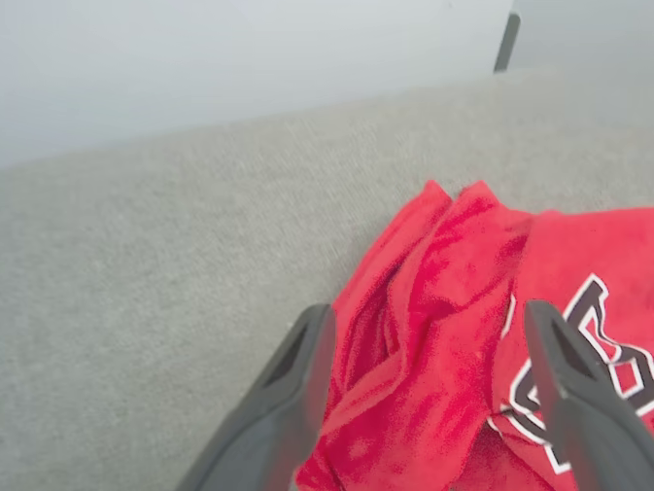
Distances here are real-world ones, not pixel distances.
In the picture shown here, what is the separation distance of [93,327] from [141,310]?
2.6cm

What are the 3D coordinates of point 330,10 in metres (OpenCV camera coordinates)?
(0.005, -0.279, 0.565)

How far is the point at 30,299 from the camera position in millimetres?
319

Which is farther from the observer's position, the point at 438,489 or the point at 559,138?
the point at 559,138

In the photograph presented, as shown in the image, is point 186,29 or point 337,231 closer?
point 337,231

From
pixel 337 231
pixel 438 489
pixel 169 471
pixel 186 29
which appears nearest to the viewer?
pixel 438 489

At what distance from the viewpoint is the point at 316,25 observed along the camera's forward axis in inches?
22.72

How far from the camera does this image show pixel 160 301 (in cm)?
31.1

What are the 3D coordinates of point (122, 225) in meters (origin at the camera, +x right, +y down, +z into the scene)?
(-0.130, -0.014, 0.346)

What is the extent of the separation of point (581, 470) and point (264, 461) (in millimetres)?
47

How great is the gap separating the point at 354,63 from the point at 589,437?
0.631 metres

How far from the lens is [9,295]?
322 mm

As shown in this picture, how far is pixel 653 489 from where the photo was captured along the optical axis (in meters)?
0.055

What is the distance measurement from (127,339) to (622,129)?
0.419 metres

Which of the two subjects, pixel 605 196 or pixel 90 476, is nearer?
pixel 90 476

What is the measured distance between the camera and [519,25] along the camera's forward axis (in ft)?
2.393

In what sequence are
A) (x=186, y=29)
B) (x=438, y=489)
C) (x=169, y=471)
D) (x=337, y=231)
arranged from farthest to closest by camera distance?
(x=186, y=29) > (x=337, y=231) > (x=169, y=471) > (x=438, y=489)

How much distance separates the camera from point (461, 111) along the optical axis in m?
0.402

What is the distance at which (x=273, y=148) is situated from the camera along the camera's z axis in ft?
1.261

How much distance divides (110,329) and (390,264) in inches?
6.53

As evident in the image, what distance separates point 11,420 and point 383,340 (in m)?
0.196

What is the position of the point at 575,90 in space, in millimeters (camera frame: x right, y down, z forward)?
(237, -151, 415)

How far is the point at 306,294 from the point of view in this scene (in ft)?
0.998
